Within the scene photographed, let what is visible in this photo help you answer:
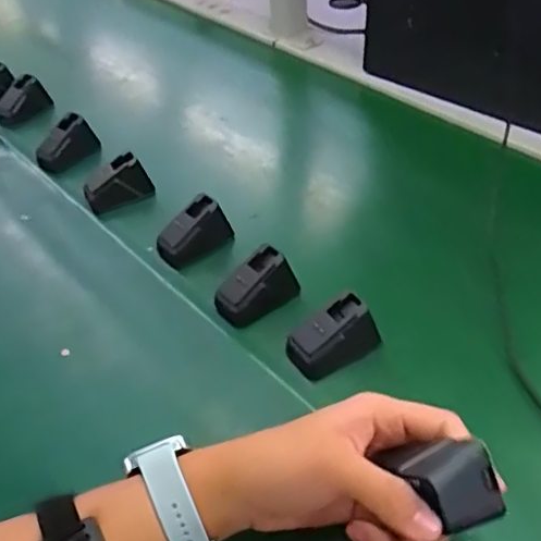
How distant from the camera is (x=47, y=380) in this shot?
546mm

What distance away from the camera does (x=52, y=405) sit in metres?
0.538

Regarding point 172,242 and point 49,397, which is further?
point 172,242

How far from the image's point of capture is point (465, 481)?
12.75 inches

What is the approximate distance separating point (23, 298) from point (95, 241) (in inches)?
3.33

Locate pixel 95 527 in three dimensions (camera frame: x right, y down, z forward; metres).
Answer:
(-0.094, 0.137, 0.349)

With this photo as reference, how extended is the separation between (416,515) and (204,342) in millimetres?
261

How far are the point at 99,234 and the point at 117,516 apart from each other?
13.30 inches

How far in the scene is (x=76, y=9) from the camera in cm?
139.1

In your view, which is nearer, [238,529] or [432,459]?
[432,459]

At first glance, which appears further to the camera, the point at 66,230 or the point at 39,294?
the point at 66,230

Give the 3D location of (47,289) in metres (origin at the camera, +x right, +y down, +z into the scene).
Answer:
(-0.201, 0.017, 0.593)

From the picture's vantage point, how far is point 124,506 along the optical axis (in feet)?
1.167

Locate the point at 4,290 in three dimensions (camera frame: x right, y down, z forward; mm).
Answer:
(-248, 19, 614)

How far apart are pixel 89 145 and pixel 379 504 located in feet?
1.872

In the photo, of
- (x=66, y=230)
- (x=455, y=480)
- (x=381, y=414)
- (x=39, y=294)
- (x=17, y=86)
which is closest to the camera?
(x=455, y=480)

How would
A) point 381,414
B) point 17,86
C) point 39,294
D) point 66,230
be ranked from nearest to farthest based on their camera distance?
point 381,414, point 39,294, point 66,230, point 17,86

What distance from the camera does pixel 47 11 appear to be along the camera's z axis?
4.646 feet

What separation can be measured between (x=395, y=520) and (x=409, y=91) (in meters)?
0.569

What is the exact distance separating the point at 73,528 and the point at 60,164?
0.496 m

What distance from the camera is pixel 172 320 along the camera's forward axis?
54.8 centimetres

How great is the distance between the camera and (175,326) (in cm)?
54.5

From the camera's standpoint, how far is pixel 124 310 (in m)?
0.556
